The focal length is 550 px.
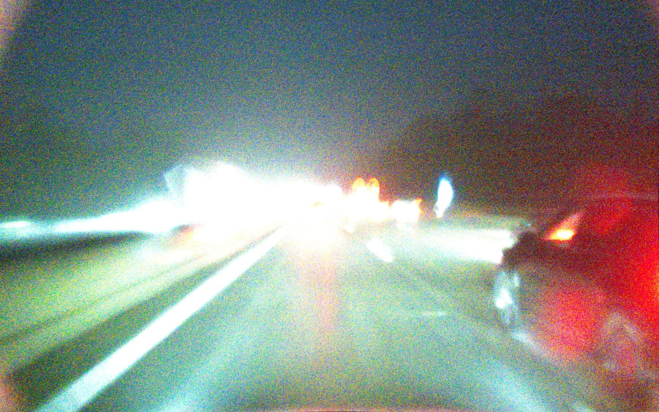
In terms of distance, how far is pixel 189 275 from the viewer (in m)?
11.8

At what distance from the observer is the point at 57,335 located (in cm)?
579

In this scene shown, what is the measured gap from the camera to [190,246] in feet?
40.2

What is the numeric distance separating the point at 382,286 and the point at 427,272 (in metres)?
2.73

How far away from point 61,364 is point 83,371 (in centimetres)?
54

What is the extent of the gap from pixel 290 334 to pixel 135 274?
3309mm

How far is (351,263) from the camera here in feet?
47.4

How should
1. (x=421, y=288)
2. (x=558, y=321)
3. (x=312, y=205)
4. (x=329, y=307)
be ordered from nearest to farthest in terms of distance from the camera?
1. (x=558, y=321)
2. (x=329, y=307)
3. (x=421, y=288)
4. (x=312, y=205)

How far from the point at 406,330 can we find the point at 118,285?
4.09 m

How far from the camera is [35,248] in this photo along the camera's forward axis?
1000 cm

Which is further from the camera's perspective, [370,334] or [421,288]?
[421,288]

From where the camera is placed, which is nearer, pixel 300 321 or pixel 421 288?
pixel 300 321

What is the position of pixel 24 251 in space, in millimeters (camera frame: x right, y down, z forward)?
(-5404, 809, 9659)

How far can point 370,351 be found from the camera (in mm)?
5926

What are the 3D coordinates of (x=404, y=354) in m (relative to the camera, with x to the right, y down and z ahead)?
(0.73, 1.51, 5.78)

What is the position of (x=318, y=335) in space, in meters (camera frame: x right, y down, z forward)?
(-0.19, 1.49, 6.55)

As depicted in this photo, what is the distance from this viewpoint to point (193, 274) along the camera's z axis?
11936 millimetres

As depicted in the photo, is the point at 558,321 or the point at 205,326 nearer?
the point at 558,321

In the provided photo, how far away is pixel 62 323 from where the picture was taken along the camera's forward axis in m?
6.14

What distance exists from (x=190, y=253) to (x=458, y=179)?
5614cm

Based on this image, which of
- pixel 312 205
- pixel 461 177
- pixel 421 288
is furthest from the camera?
pixel 461 177

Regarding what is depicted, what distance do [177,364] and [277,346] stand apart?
3.67ft

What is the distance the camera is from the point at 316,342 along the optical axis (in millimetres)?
6183
